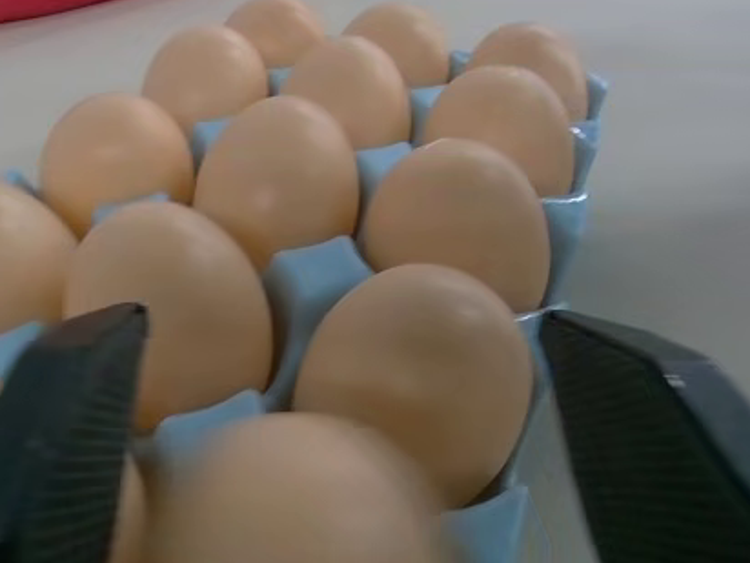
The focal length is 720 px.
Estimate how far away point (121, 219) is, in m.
0.14
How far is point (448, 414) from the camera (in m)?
0.12
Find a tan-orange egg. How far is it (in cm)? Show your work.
Position in the image: (503, 108)
Edges: (443, 90), (572, 151)
Apparent size = sqrt((572 - 443)^2 + (151 - 90)^2) = 143 px
Actual size ≈ 3.6 cm
Distance = focal length * actual size / apparent size = 720 * 3.6 / 143 = 18.1 cm
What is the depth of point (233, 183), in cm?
16.2
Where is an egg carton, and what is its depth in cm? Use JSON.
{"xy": [499, 532], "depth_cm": 10.0}
